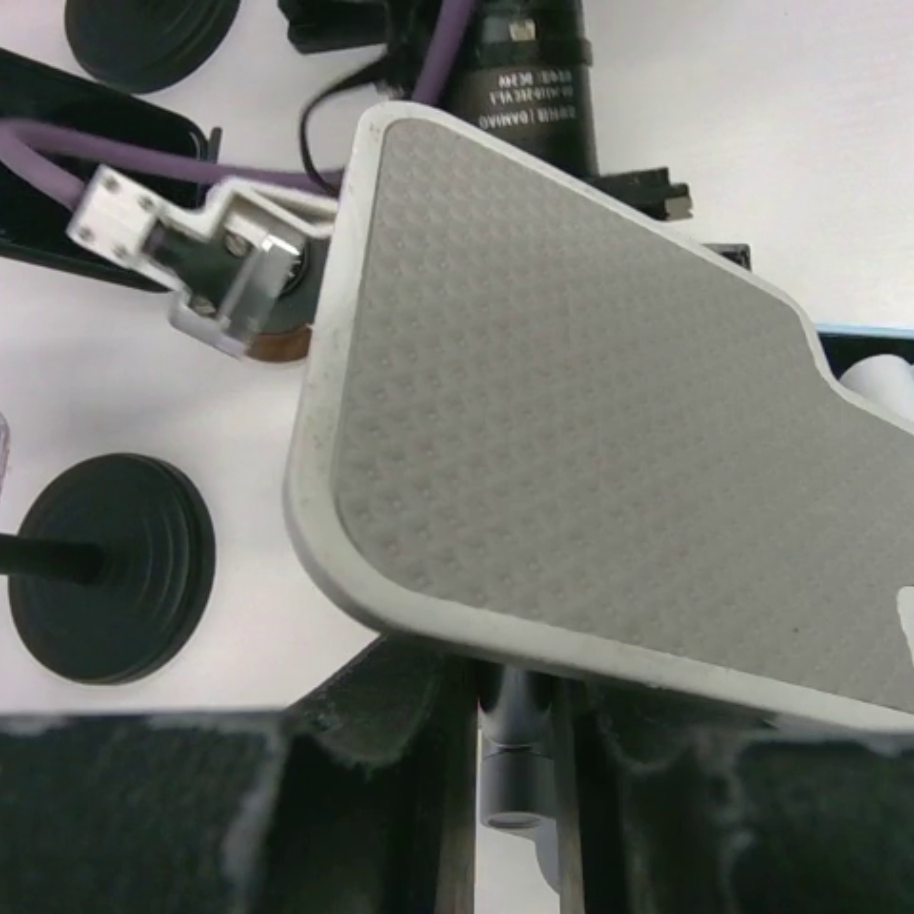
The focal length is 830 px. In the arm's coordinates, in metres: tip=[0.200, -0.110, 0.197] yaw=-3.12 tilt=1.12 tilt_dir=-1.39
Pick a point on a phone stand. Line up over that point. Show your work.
Phone stand: pixel (105, 562)
Going straight down, the gripper lands at: (679, 600)
Offset right in the picture ~ -0.265 m
Offset up in the picture ~ 0.023 m
Picture right, in the arm's axes = (cos(yaw), sin(yaw)) = (cos(-3.12), sin(-3.12)) = (-1.000, -0.022)
Picture up, in the arm's axes = (-sin(yaw), cos(yaw)) = (0.022, -1.000)
Move = offset right * picture right + offset up * picture up = -0.265 * (-1.000, -0.022) + 0.023 * (0.022, -1.000) = (0.266, -0.017) m
New position = tip + move = (0.200, -0.110) + (0.266, -0.017) = (0.466, -0.127) m
Length of the move = sqrt(0.266**2 + (-0.017)**2) = 0.267 m
Lined up before the move (within 0.02 m)? 0.267 >= 0.02, so no
